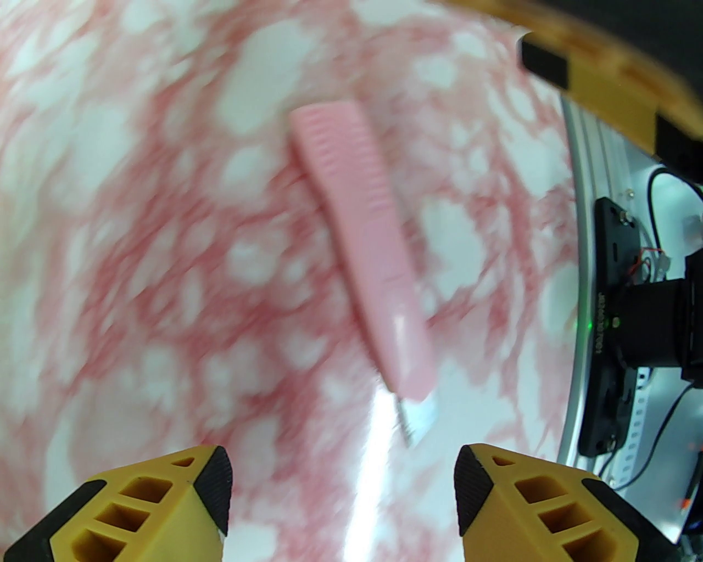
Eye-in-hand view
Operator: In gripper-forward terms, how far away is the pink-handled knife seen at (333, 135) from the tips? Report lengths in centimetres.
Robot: 11.6
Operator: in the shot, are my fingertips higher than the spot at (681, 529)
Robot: yes
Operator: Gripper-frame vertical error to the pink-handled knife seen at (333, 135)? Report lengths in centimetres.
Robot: up: 6.9
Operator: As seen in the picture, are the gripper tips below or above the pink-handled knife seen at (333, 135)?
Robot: below
